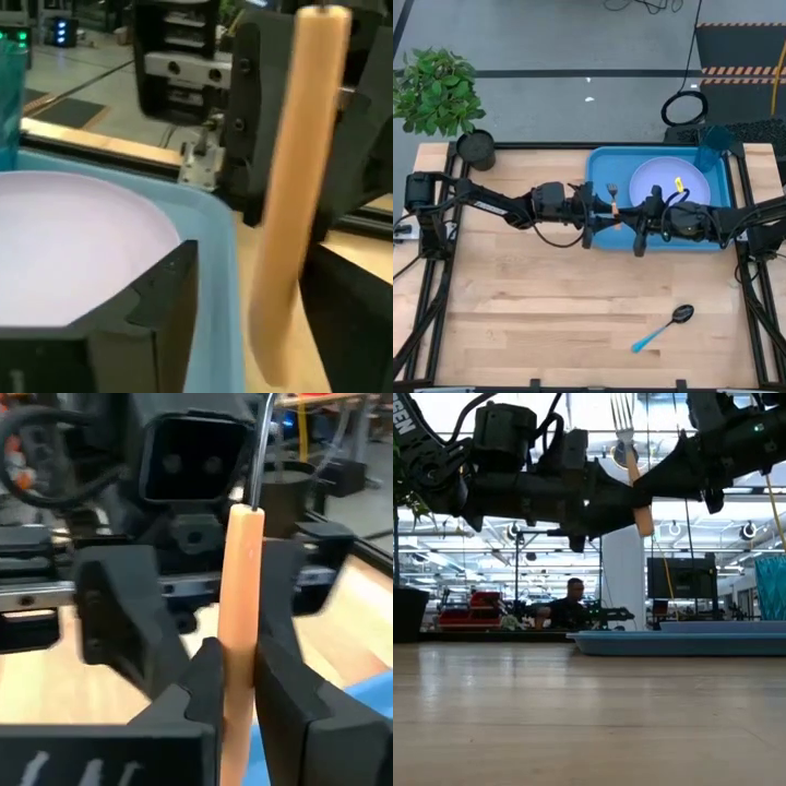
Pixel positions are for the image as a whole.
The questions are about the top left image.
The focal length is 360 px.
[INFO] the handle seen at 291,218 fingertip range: 0.03 meters
